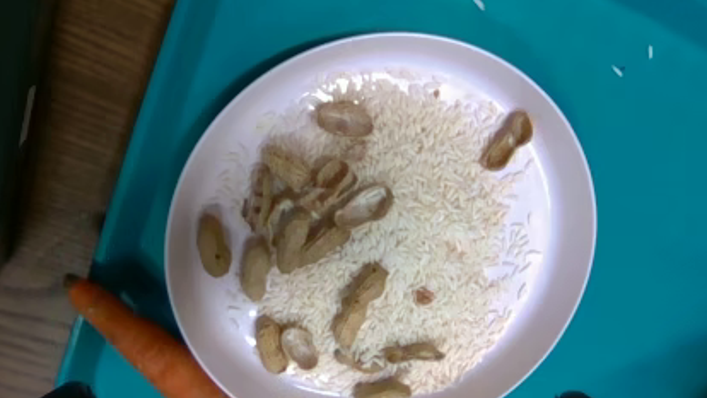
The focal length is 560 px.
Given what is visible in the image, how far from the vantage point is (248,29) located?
219mm

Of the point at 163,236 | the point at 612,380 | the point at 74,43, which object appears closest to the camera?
the point at 74,43

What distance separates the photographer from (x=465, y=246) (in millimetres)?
254

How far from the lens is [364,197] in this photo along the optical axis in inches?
9.08

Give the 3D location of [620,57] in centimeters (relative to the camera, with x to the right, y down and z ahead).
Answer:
(11.7, -6.2, 25.0)

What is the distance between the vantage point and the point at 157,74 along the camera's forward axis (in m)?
0.205

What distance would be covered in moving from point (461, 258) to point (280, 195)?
3.48 inches

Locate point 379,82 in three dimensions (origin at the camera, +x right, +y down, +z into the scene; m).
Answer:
(0.010, -0.047, 0.228)

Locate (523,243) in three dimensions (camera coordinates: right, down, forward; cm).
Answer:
(7.9, 2.1, 26.2)

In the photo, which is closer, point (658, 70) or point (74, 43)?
point (74, 43)

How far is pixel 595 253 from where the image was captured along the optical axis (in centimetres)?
27.6

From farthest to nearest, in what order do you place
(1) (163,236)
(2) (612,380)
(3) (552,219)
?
(2) (612,380)
(3) (552,219)
(1) (163,236)

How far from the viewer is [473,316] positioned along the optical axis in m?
0.266

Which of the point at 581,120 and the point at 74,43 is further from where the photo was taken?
the point at 581,120

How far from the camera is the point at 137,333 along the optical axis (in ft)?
0.724

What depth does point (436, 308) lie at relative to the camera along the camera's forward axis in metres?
0.259

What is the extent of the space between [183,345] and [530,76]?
18.9cm

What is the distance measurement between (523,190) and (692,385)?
6.52 inches

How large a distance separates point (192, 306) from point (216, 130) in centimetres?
7.6

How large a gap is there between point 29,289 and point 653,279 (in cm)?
29.9

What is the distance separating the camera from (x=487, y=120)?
9.48 inches

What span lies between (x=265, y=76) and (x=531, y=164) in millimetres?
123
